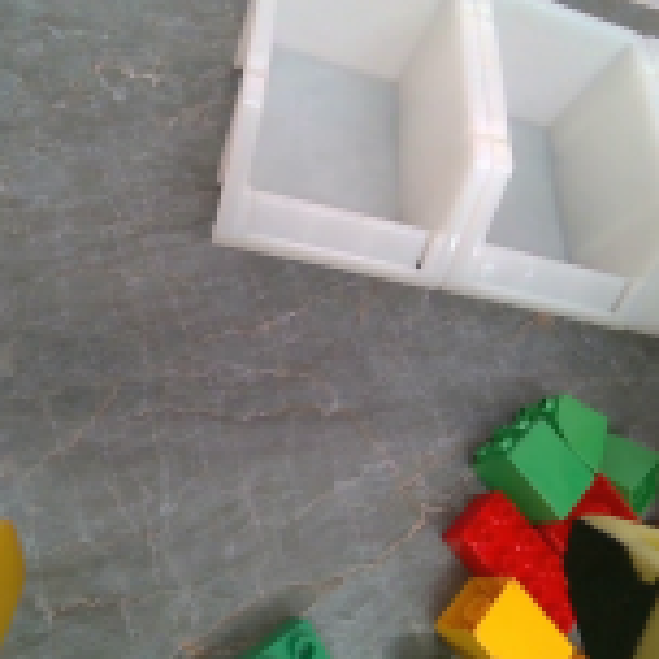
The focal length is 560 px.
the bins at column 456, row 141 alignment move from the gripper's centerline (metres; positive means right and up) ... (0.084, 0.041)
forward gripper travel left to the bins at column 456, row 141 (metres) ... 0.224
